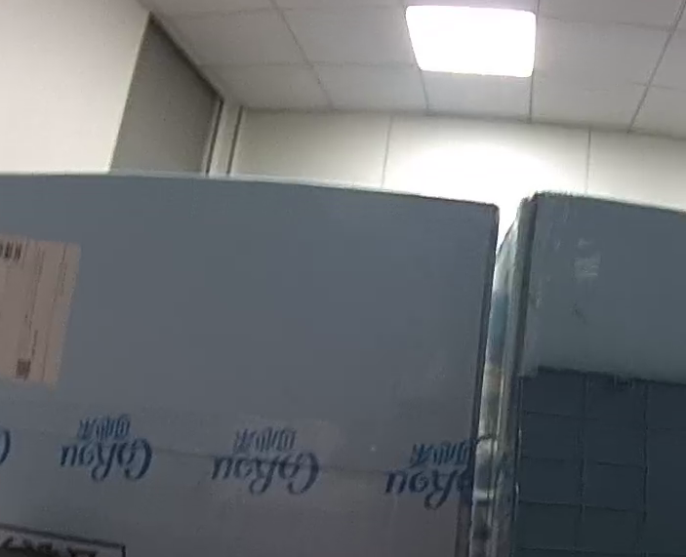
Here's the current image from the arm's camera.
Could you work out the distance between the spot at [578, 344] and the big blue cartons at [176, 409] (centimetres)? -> Roughly 19.6 centimeters
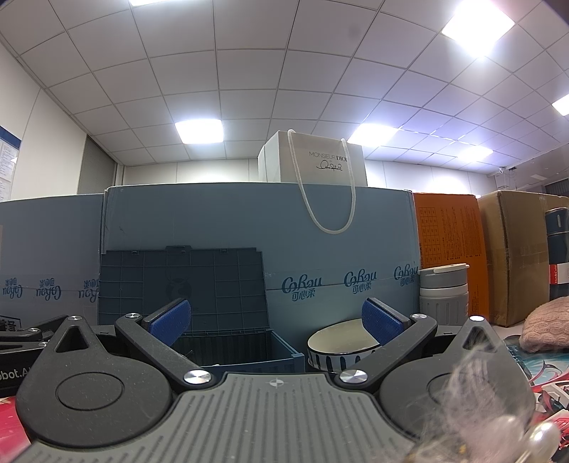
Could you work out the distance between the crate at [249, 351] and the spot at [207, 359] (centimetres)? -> Roughly 4.8 centimeters
